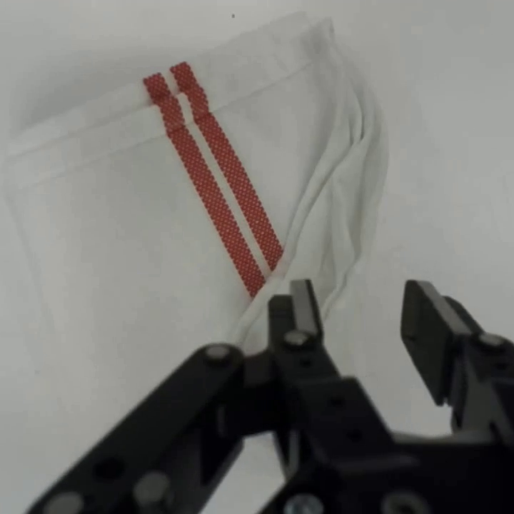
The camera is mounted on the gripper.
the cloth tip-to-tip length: 184 mm
